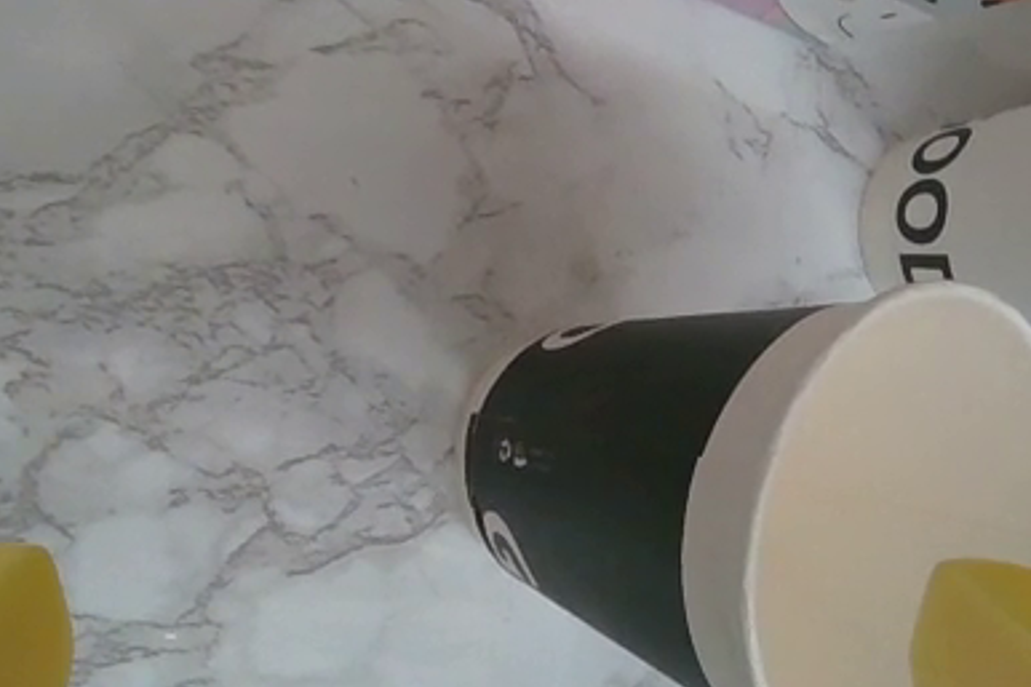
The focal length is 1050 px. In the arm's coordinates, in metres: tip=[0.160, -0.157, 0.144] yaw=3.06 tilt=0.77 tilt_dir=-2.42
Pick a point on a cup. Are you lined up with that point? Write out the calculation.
Cup: pixel (733, 487)
Where the gripper would land if lowered straight down: (119, 439)
Gap right in the picture ≈ 0.064 m
Gap up in the picture ≈ 0.001 m
Picture right, in the arm's axes = (cos(yaw), sin(yaw)) = (cos(3.06), sin(3.06)) = (-0.997, 0.082)
Picture up, in the arm's axes = (-sin(yaw), cos(yaw)) = (-0.082, -0.997)
Move = gap right * picture right + gap up * picture up = 0.064 * (-0.997, 0.082) + 0.001 * (-0.082, -0.997) = (-0.064, 0.004) m
Target = tip + move = (0.160, -0.157) + (-0.064, 0.004) = (0.096, -0.153) m
Length of the move = sqrt((-0.064)^2 + 0.004^2) = 0.064 m
Lined up (within 0.02 m)? 0.064 >= 0.02, so no
